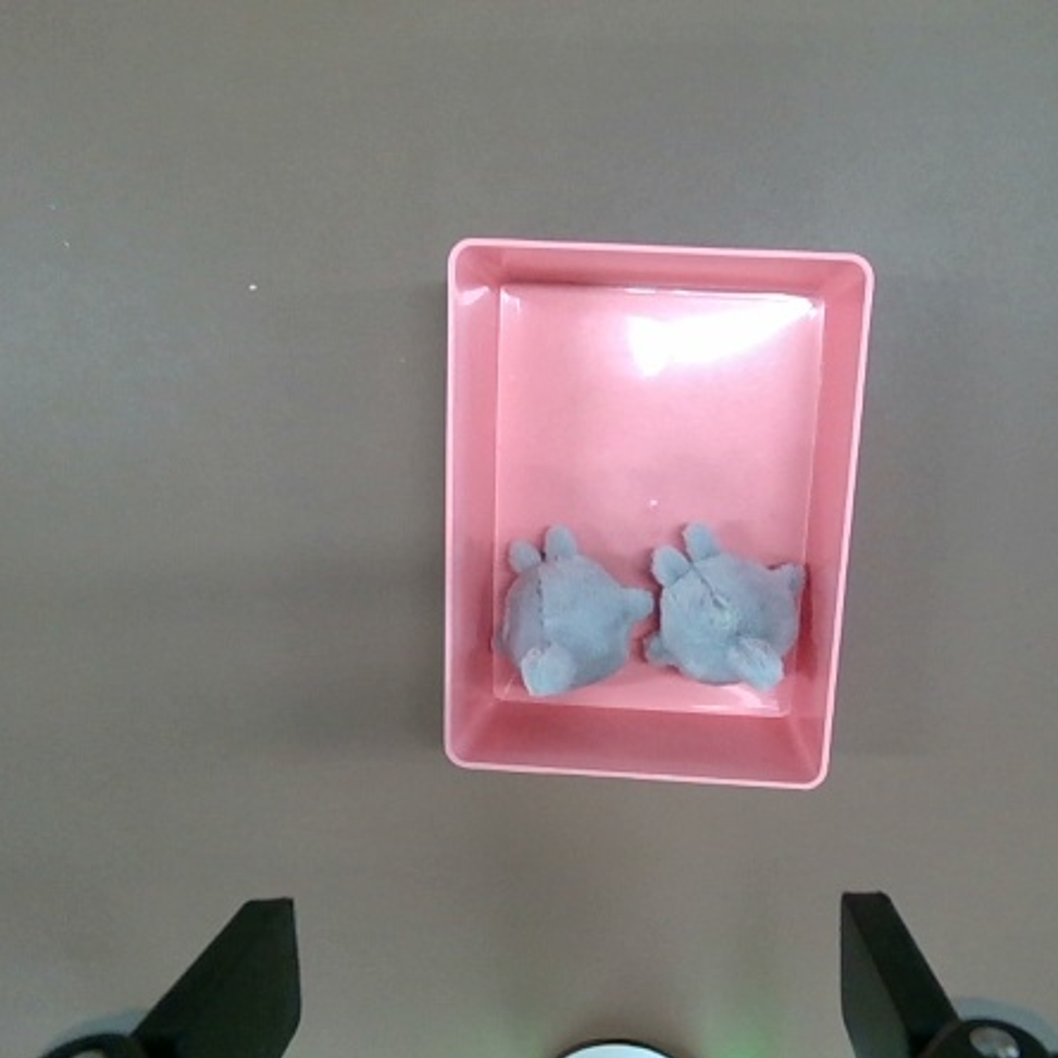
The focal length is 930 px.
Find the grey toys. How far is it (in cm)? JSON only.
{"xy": [720, 613], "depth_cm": 60.4}
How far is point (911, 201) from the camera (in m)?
0.593
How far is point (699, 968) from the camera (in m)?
0.717
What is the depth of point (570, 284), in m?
0.615
